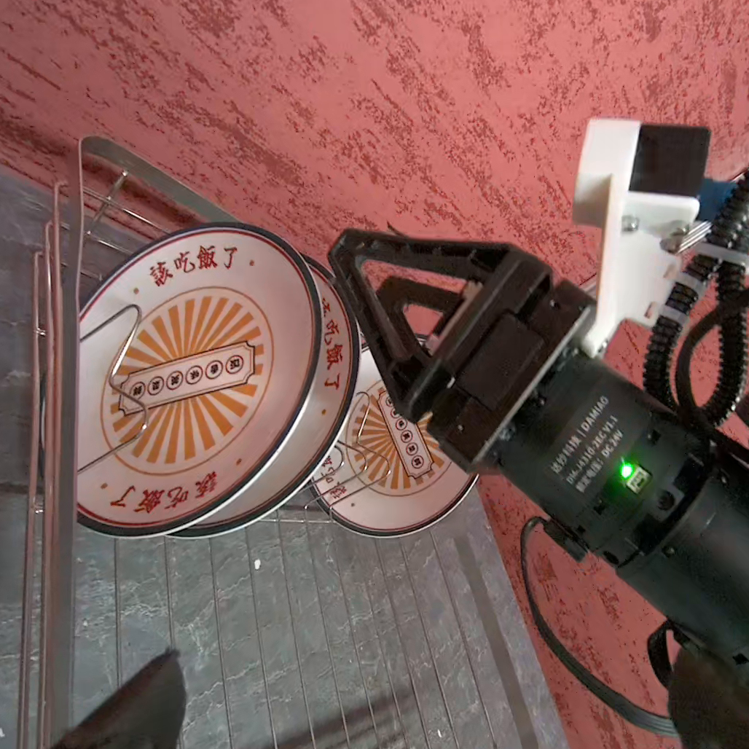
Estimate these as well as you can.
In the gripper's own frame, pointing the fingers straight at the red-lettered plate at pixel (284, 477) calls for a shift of 7.7 cm to the left and 6.8 cm down.
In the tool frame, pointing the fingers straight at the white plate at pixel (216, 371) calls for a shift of 11.9 cm to the left and 2.6 cm down.
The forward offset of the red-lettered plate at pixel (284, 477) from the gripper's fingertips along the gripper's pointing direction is 15.6 cm.
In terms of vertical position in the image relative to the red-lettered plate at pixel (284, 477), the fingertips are further down.
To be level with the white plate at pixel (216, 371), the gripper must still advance 19.4 cm.
